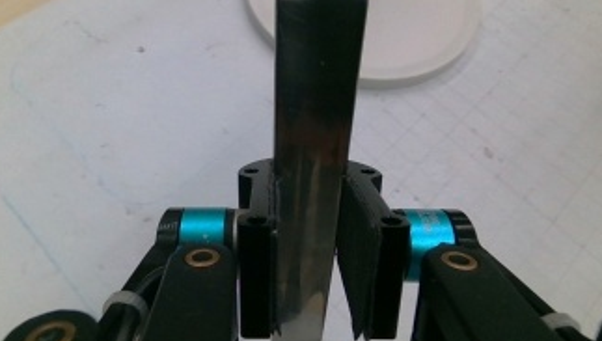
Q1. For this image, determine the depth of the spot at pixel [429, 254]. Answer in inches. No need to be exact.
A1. 3 in

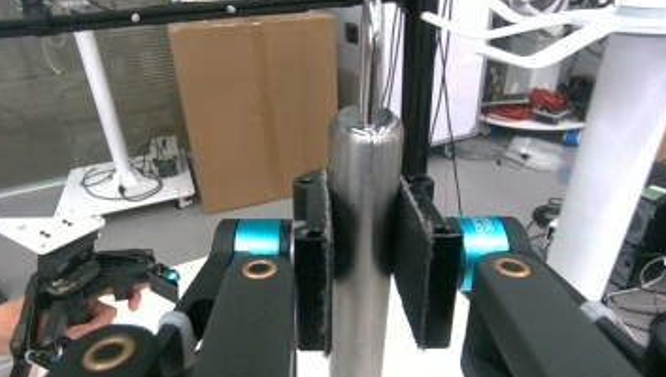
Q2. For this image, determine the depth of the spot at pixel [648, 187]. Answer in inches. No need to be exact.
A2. 56 in

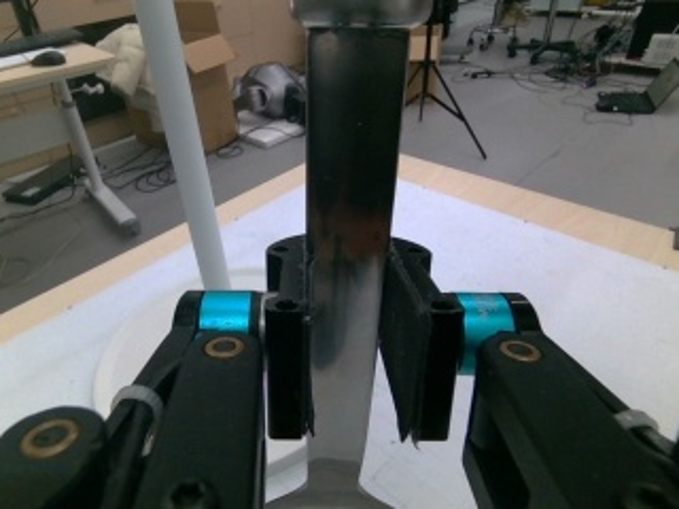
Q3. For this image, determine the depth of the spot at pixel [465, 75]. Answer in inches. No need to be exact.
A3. 125 in

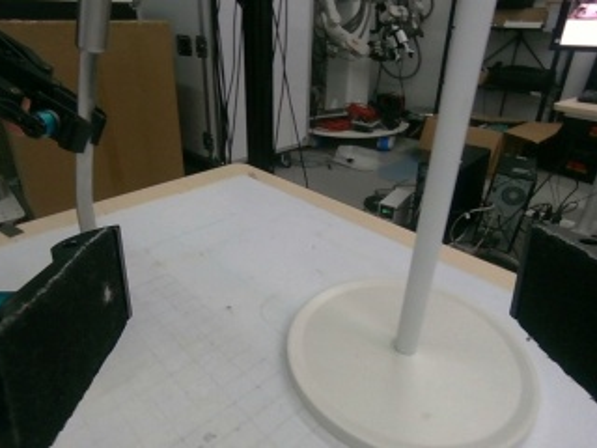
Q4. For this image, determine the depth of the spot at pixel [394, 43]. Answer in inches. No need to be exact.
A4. 115 in

